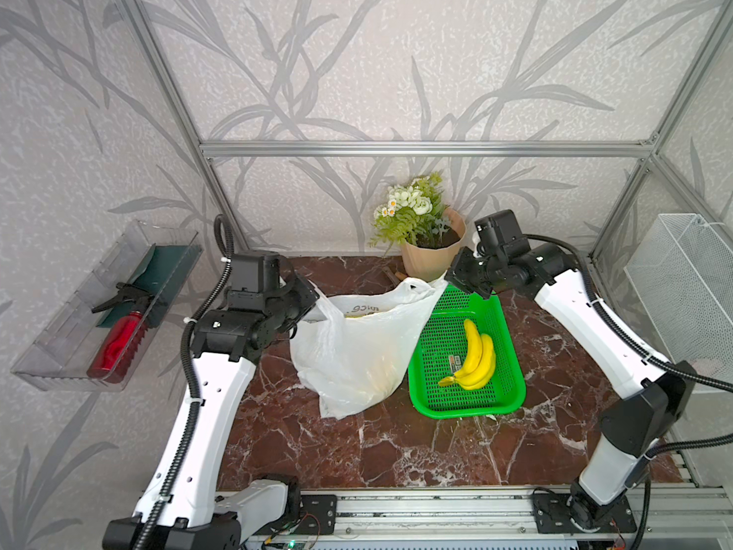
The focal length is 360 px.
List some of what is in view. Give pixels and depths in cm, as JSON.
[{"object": "dark green flat board", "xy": [163, 267], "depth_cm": 77.8}, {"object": "green plant with white flowers", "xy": [414, 211], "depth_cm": 92.6}, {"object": "red black brush tool", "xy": [116, 351], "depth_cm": 59.8}]
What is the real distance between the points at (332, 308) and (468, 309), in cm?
47.1
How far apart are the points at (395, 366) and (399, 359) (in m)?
0.022
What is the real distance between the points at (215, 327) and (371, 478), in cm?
52.8
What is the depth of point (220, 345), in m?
0.451
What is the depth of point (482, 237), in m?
0.619
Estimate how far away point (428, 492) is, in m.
0.783
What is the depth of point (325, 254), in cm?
125.1
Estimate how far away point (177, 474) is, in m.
0.385
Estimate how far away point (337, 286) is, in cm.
114.1
